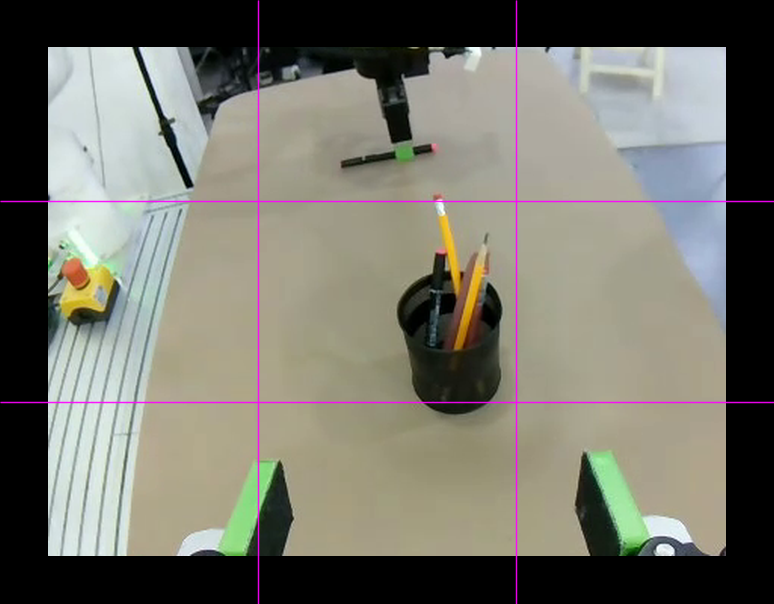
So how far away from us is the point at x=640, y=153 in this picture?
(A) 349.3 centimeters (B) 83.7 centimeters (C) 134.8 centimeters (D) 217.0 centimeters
D
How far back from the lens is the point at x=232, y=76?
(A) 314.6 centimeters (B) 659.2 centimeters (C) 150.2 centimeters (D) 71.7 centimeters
A
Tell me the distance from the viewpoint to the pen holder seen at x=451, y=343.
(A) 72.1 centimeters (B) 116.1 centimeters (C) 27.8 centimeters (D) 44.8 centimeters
D
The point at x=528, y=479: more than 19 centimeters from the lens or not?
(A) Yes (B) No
A
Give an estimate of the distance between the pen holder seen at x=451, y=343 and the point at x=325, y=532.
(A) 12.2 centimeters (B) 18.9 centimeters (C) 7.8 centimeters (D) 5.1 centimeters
B
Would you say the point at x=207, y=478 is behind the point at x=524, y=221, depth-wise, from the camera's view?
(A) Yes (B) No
B
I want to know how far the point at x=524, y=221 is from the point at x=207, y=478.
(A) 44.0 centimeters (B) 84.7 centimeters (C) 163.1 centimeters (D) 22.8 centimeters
A
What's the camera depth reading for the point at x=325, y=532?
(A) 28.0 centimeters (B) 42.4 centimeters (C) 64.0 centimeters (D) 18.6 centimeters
B
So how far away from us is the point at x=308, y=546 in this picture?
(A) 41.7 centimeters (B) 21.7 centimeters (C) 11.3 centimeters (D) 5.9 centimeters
A
